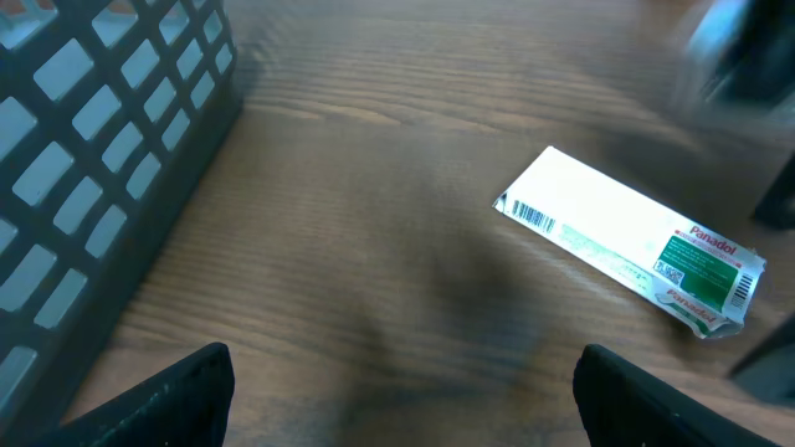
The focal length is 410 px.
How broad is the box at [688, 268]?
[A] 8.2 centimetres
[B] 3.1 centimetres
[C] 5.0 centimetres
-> [C]
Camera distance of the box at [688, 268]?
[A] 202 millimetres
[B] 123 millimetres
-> [A]
